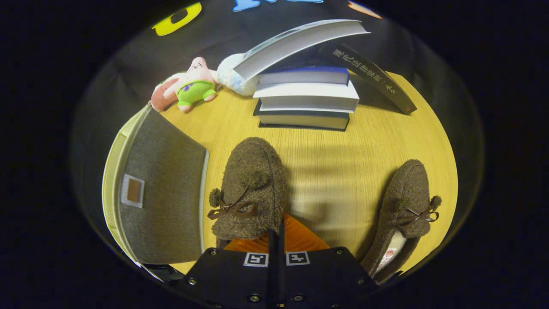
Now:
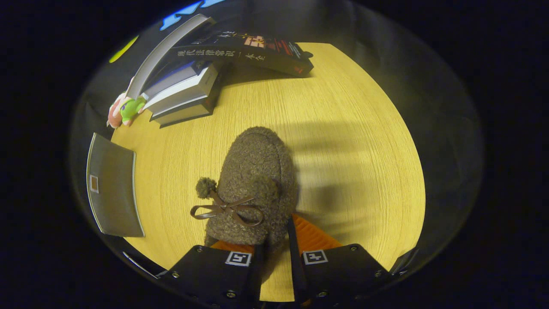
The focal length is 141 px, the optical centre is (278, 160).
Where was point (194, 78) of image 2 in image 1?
[341, 87]
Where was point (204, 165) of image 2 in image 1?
[349, 185]
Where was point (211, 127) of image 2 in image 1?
[348, 146]
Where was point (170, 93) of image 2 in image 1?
[311, 91]
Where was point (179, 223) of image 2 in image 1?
hidden
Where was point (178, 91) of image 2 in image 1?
[327, 94]
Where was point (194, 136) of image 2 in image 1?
[329, 150]
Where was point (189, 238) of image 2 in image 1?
hidden
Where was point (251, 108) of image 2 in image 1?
[381, 135]
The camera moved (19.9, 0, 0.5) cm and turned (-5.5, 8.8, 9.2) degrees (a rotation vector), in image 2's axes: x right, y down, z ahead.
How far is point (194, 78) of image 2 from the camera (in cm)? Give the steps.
Match in image 1: (341, 87)
Lens distortion: too large to triangulate
Estimated depth ~ 17.3 cm
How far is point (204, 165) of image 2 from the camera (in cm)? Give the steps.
Match in image 1: (349, 185)
Lens distortion: too large to triangulate
Estimated depth ~ 20.3 cm
